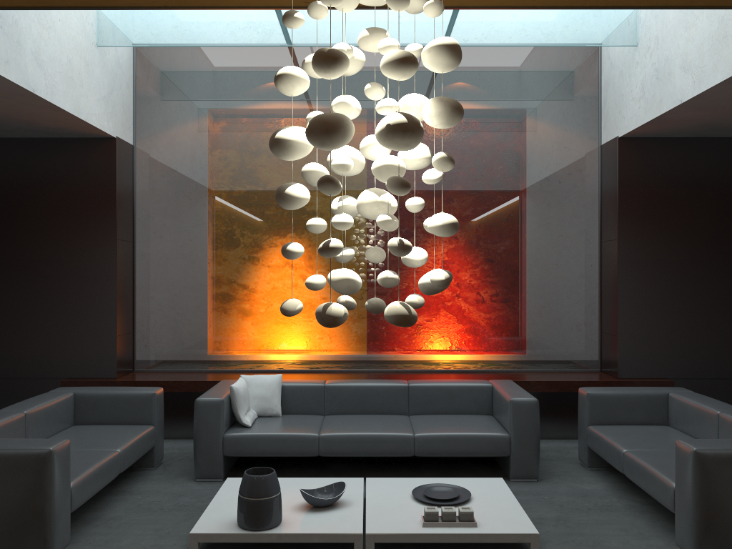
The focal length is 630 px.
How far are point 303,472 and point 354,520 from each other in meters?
1.50

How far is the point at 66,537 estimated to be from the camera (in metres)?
3.72

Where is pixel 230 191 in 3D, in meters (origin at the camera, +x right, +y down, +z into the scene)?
(-1.45, -0.89, 6.77)

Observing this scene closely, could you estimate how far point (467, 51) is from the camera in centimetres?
677

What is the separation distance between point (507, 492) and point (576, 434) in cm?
227

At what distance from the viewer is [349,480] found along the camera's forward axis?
460 centimetres

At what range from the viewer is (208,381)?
20.3 ft

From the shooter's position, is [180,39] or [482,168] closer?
[180,39]

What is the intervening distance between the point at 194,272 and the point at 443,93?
10.8 feet

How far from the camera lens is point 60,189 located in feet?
20.7

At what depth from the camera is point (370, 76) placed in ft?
22.2

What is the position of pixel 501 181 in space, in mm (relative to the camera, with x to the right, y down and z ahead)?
(1446, -996, 6768)

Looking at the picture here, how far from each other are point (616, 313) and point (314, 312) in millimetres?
3087

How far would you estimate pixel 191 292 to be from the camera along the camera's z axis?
6774mm

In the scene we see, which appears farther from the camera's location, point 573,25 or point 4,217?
point 4,217

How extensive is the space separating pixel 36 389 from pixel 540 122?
5.86m

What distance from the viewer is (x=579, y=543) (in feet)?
12.7

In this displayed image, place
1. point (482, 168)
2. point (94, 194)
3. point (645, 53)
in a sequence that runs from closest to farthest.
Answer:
point (645, 53) < point (94, 194) < point (482, 168)

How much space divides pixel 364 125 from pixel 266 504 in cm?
429

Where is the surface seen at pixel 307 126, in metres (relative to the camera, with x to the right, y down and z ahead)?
(-0.18, -0.46, 1.96)

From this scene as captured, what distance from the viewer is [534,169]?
266 inches

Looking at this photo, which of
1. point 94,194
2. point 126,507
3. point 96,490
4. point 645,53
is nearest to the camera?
point 96,490
